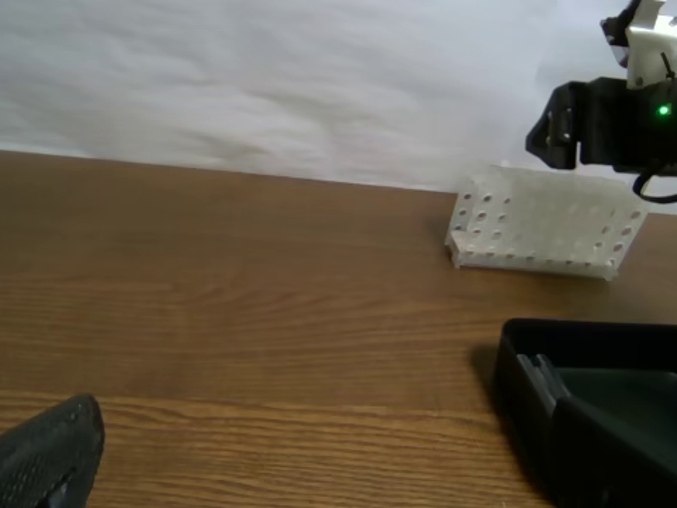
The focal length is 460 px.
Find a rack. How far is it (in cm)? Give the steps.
Pixel: (545, 227)
Endpoints: (452, 213), (638, 230)
Size in the image = sqrt((638 - 452)^2 + (230 - 213)^2) = 187 px
Physical size: about 18.8 cm
Depth = focal length * physical size / size in the image = 460 * 18.8 / 187 = 46.2 cm
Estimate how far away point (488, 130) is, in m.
0.602
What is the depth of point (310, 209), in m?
0.546
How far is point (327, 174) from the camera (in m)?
0.627
